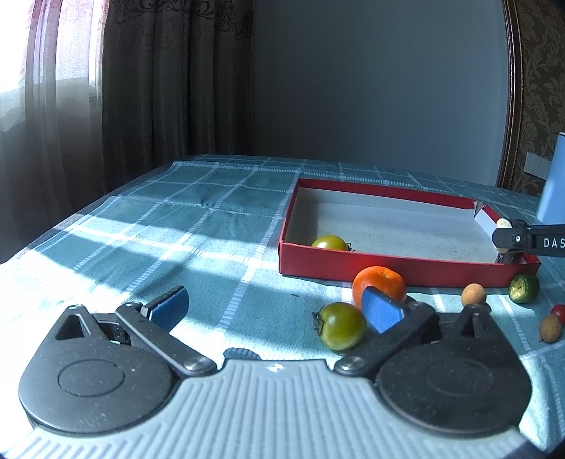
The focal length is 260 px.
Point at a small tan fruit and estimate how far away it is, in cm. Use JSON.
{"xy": [473, 293], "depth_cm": 17.5}
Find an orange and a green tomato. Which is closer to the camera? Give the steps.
Orange: pixel (381, 278), depth ≈ 18.4 cm
Green tomato: pixel (330, 241), depth ≈ 22.9 cm
Comparison: 18.4 < 22.9
Answer: orange
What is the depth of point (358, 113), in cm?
107.1
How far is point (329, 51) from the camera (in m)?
1.003
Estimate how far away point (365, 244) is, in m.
0.280
